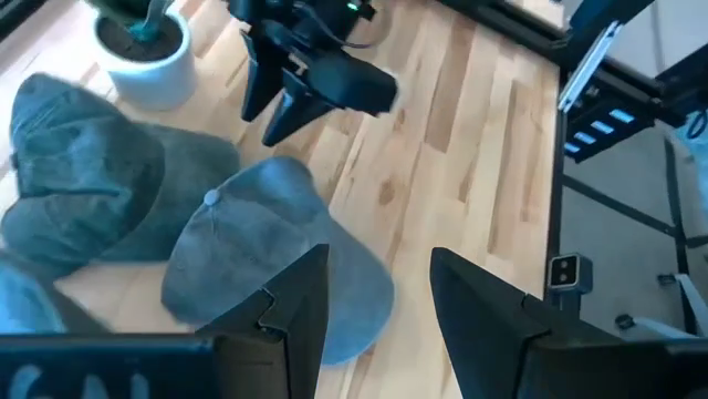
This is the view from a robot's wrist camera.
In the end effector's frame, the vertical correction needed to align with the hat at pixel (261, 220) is 84 mm down.
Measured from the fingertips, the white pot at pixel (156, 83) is 387 mm away.
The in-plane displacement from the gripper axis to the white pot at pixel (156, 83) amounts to 228 mm to the left and 45 mm up.
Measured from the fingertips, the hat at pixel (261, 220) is 273 mm away.
